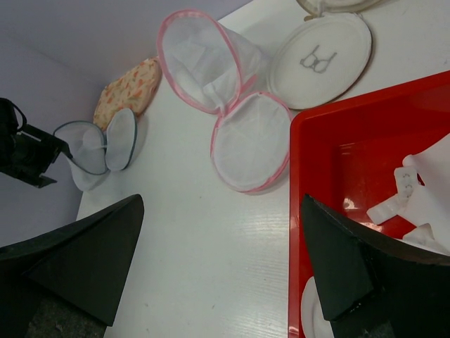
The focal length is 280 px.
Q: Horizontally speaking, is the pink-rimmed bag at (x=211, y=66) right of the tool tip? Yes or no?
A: no
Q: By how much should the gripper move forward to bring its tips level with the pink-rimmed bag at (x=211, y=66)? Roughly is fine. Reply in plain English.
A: The pink-rimmed bag at (x=211, y=66) lies ahead of the gripper tips, along the gripper axis, by 0.38 m.
